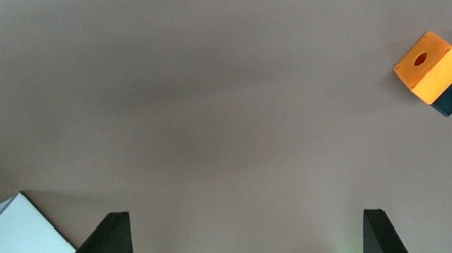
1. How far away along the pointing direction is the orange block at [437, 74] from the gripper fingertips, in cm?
30.8 centimetres
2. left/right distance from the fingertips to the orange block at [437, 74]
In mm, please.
right by 208 millimetres
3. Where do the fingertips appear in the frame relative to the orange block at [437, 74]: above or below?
below
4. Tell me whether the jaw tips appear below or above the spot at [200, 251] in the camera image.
above
